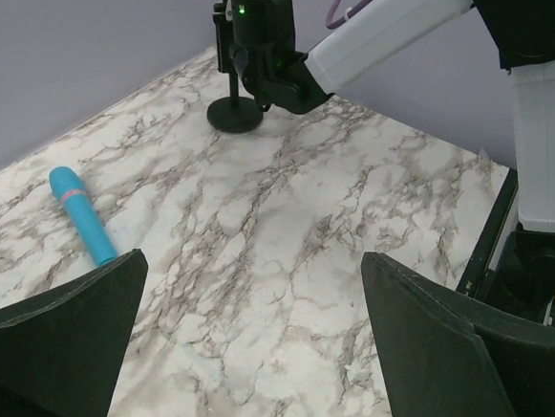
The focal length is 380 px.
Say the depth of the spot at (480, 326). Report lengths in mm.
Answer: 74 millimeters
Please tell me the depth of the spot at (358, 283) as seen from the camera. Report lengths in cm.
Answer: 51.8 centimeters
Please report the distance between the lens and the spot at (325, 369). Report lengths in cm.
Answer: 44.1 centimeters
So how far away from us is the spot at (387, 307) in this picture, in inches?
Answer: 4.6 inches
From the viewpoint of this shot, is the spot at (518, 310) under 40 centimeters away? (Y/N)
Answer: N
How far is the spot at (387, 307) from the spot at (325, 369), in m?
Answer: 0.362 meters
